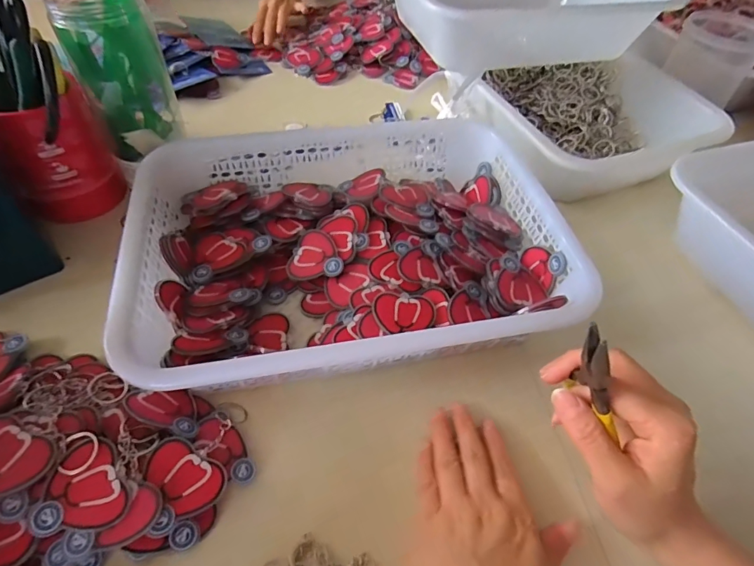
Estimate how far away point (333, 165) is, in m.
0.376
